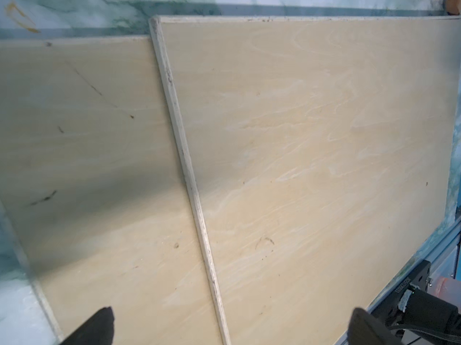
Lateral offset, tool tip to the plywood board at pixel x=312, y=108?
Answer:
Right: 68 mm
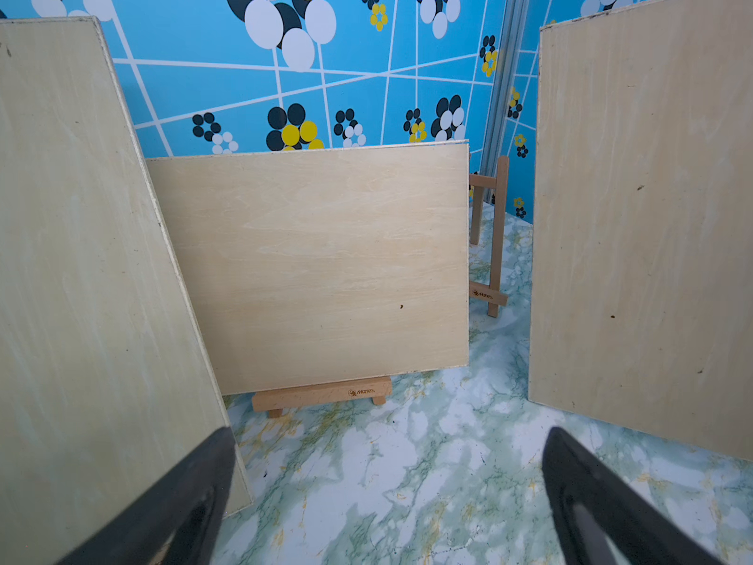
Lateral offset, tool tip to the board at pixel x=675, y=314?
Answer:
Right: 311 mm
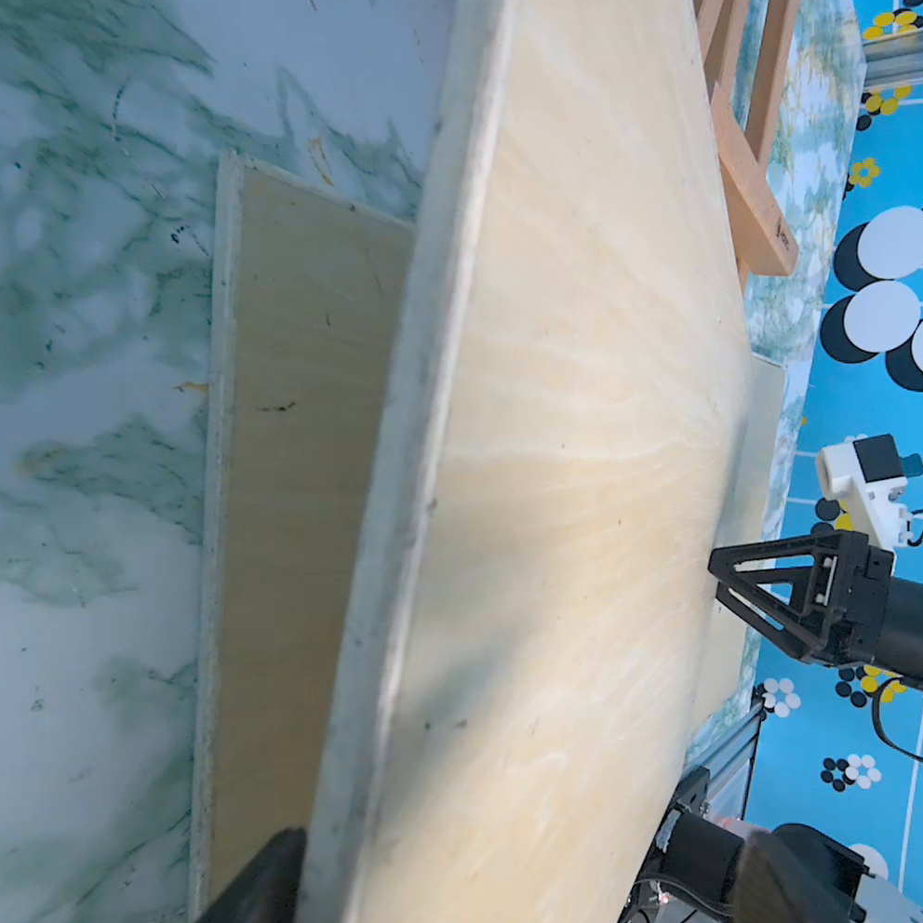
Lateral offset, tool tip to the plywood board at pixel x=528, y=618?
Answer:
Right: 3 mm
